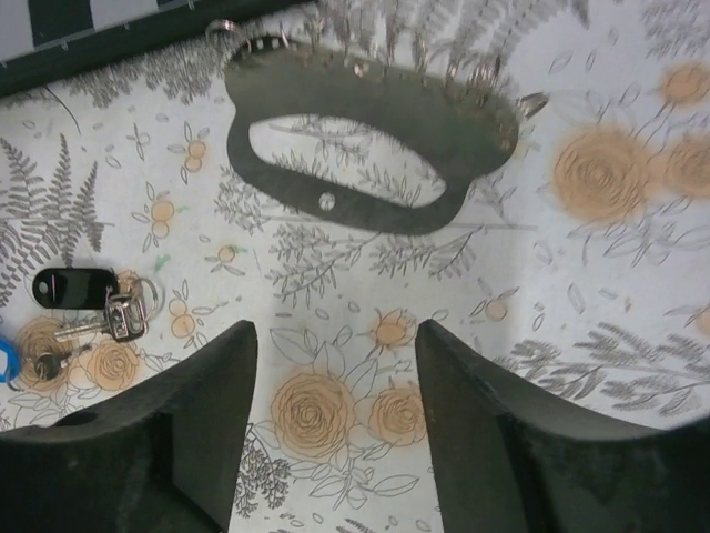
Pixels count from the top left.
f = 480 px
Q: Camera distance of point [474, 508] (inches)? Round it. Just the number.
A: 4
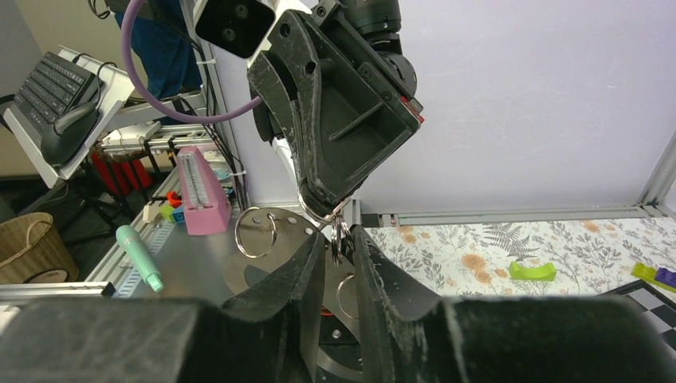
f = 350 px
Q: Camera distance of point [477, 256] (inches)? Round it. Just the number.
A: 28
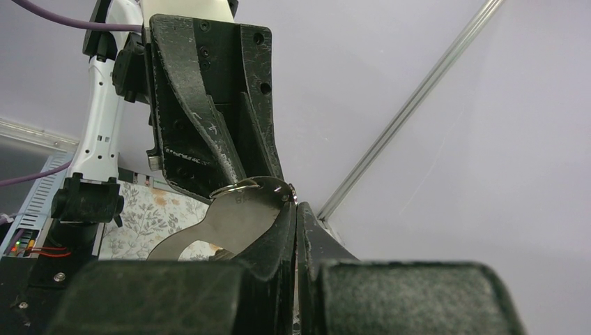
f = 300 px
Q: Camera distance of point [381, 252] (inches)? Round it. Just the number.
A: 37
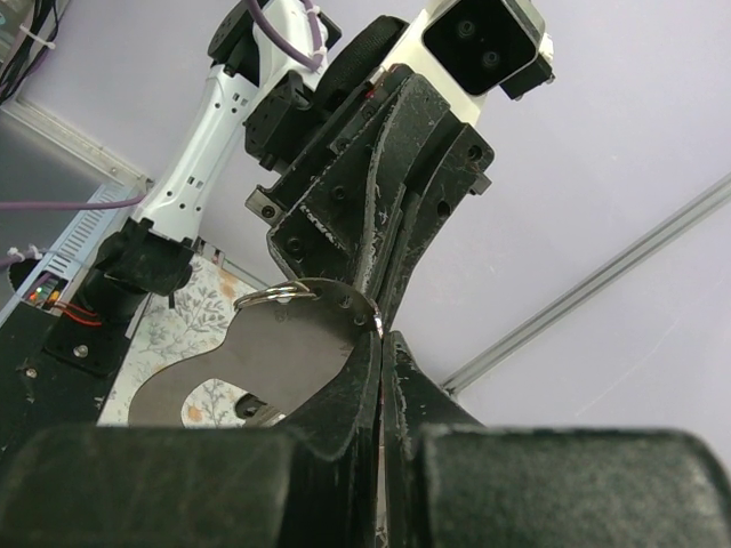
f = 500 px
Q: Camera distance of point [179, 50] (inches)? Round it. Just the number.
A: 29
